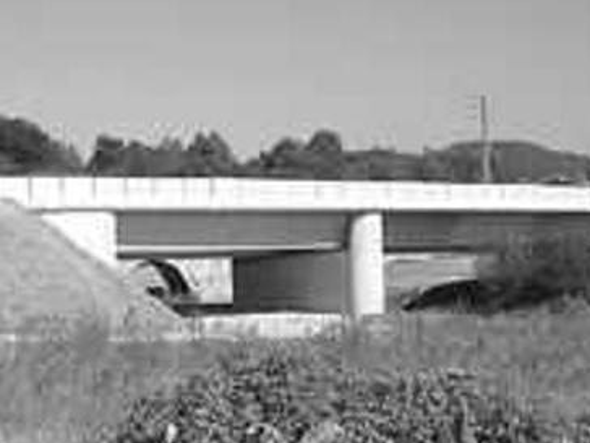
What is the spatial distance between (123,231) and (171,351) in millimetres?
30340

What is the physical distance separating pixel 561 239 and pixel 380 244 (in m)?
7.62

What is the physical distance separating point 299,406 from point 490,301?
51230mm

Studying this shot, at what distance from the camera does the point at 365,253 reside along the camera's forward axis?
56097mm

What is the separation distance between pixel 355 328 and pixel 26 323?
5830 mm

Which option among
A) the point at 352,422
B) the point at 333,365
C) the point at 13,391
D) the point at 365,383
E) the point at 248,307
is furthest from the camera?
the point at 248,307

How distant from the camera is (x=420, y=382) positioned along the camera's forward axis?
6828mm

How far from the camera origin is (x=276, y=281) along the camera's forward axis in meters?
61.4

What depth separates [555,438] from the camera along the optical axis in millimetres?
5500

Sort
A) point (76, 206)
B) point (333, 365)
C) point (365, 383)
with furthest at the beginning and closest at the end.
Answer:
1. point (76, 206)
2. point (333, 365)
3. point (365, 383)

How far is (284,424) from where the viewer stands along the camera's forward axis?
6635 millimetres

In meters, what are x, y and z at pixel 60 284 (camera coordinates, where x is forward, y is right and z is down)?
(40.76, -7.01, 1.91)

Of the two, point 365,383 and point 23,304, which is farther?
point 23,304

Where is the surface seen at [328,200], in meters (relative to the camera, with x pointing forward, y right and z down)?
(54.80, 1.29, -0.84)

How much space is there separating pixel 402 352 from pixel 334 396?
49.8ft

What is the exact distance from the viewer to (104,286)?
4157 centimetres

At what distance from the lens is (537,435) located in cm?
566

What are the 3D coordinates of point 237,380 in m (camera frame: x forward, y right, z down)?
(8.21, -0.34, 0.95)

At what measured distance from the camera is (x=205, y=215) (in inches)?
2044

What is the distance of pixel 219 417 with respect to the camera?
6.84 m

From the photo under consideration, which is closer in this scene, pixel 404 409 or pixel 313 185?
pixel 404 409

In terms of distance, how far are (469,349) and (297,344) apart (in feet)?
12.0

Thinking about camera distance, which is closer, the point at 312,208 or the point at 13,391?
the point at 13,391
